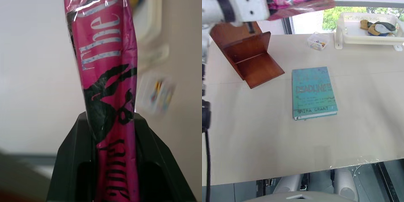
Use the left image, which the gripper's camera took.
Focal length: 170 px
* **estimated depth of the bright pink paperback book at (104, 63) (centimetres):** 6.1
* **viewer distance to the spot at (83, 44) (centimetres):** 6.4
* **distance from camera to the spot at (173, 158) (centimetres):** 6.4
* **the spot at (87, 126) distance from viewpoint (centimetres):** 7.0
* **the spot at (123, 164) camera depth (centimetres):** 6.3
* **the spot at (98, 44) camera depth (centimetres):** 6.2
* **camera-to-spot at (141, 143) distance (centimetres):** 6.5
